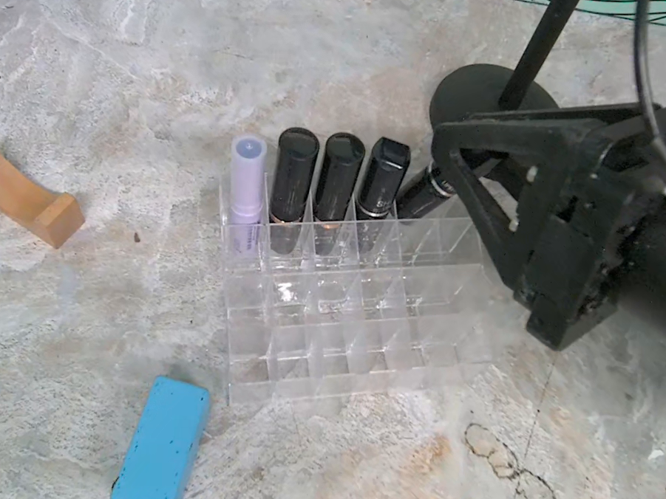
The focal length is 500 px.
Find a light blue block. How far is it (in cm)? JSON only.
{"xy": [150, 486], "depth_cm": 22.7}
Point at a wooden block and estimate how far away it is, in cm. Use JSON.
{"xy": [46, 212], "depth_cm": 29.3}
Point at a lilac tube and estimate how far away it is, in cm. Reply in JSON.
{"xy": [253, 187], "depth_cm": 26.6}
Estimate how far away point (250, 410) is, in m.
0.278
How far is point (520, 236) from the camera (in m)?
0.197
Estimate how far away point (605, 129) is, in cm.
17.8
